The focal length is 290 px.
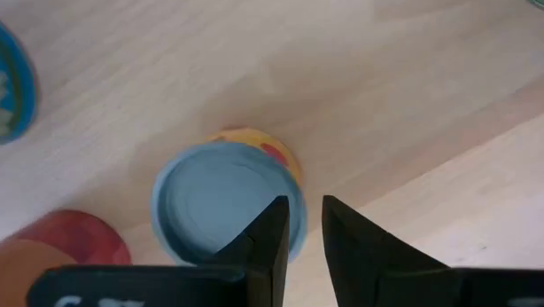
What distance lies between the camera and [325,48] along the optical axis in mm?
128

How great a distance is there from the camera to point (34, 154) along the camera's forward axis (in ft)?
0.49

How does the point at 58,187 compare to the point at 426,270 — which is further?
the point at 58,187

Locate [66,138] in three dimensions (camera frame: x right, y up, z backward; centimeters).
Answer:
(-10.5, 0.7, -14.7)

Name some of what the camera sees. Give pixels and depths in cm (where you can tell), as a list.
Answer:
- blue-topped can [223,205]
- red can [72,247]: 13.6 cm

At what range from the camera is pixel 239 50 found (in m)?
0.13

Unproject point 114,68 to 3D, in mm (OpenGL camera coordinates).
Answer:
(-74, 40, -136)

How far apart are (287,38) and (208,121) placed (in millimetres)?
53

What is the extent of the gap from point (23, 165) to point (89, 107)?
0.05m

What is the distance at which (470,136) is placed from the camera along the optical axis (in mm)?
177

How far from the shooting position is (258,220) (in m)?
0.08

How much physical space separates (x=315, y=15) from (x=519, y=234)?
205mm

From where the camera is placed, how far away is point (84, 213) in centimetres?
15.8

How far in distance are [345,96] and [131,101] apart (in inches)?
4.03

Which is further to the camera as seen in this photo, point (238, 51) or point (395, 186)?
point (395, 186)

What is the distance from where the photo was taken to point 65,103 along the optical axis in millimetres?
142

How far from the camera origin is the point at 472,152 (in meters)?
0.18

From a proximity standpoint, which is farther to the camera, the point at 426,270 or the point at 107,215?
the point at 107,215
